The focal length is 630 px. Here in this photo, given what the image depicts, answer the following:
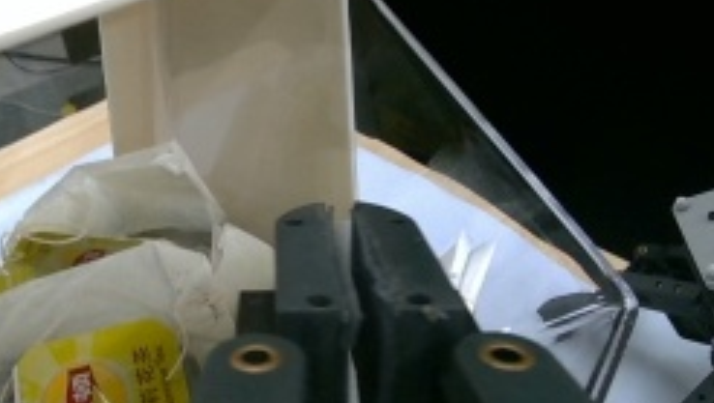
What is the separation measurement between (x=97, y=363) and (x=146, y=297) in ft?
0.056

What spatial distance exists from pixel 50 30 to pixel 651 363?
381 mm

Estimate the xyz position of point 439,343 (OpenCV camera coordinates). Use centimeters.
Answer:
(1.0, 1.8, 8.0)

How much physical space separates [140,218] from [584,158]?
0.724 meters

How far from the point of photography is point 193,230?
155 millimetres

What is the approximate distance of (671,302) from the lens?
34.9 cm

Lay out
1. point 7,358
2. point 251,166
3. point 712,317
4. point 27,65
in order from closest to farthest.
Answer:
point 7,358
point 251,166
point 712,317
point 27,65

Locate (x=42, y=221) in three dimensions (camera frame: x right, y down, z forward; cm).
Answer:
(-7.4, 0.5, 14.1)

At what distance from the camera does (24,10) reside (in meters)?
0.078

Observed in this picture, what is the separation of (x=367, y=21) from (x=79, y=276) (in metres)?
0.083

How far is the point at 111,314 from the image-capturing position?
0.128 metres

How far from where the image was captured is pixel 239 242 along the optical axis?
0.464 ft

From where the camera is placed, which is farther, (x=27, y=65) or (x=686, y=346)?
(x=27, y=65)

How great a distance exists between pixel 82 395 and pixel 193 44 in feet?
0.295

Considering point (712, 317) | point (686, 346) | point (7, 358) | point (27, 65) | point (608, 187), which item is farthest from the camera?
point (27, 65)

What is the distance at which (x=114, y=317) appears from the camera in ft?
0.419

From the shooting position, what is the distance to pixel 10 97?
1.598 meters

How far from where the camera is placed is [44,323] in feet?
0.413

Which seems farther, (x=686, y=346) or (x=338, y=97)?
(x=686, y=346)

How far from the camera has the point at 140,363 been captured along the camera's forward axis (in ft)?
0.405

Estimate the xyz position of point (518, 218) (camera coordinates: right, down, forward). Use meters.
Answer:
(0.034, 0.004, 0.137)

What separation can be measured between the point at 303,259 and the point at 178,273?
1.95 inches

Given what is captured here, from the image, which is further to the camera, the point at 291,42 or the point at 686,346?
the point at 686,346
